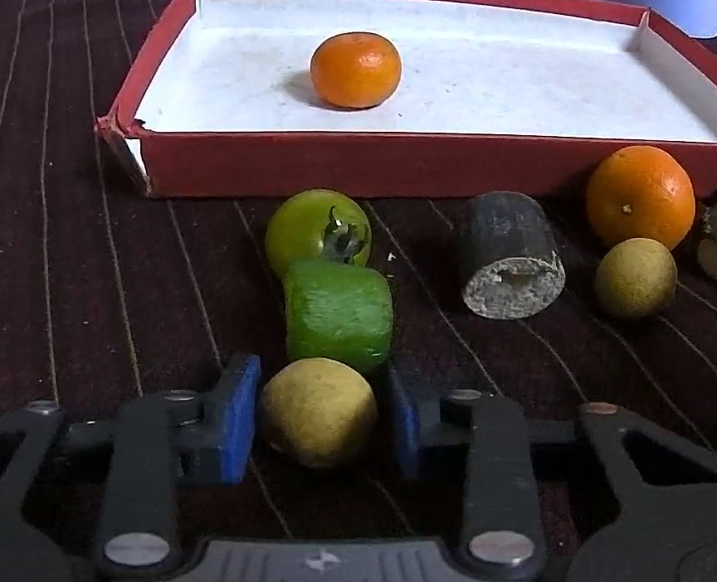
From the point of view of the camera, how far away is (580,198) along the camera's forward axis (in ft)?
0.82

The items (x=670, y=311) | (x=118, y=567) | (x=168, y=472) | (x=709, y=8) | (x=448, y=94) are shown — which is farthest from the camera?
(x=709, y=8)

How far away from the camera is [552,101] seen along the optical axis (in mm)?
317

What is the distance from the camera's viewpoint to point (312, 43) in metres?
0.35

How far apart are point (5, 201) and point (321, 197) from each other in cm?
13.5

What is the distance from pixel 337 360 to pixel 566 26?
33.6cm

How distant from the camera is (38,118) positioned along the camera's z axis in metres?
0.27

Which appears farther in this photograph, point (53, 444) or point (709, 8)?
point (709, 8)

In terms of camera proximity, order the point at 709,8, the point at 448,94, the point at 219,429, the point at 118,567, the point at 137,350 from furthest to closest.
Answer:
the point at 709,8
the point at 448,94
the point at 137,350
the point at 219,429
the point at 118,567

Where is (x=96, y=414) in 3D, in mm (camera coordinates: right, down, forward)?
(-71, 36, 158)

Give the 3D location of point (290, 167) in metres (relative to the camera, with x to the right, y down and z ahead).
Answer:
(-0.024, -0.044, 0.220)

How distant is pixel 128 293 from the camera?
0.19 metres

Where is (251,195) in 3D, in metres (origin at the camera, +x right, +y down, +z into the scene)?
(-0.040, -0.036, 0.228)

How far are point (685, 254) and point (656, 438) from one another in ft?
0.55

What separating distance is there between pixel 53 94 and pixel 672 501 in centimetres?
32.8

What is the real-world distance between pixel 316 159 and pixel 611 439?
0.16 metres

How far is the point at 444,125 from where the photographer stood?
0.29 meters

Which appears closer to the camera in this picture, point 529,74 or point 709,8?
point 529,74

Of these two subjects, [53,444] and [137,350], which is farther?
[137,350]

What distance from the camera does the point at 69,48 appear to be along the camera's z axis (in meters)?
0.34

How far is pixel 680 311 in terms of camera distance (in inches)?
8.02

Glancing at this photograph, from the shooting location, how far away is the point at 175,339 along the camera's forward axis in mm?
182

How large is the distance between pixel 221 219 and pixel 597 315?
0.14m
